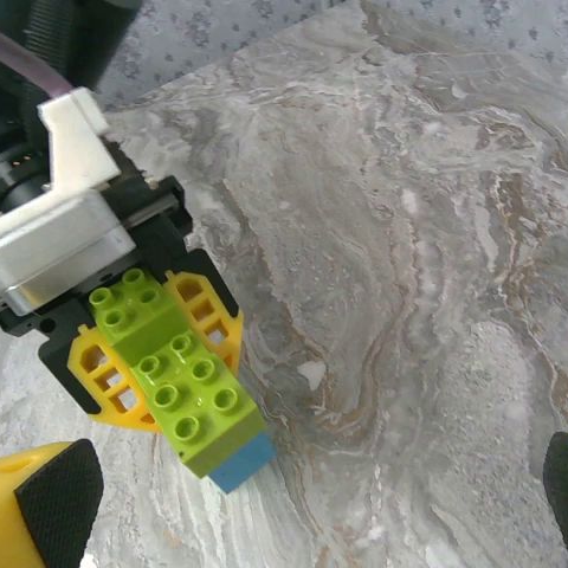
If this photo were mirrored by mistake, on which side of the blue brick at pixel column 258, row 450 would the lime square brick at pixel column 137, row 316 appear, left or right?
Right
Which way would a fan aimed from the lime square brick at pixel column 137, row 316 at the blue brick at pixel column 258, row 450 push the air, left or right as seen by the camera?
Right
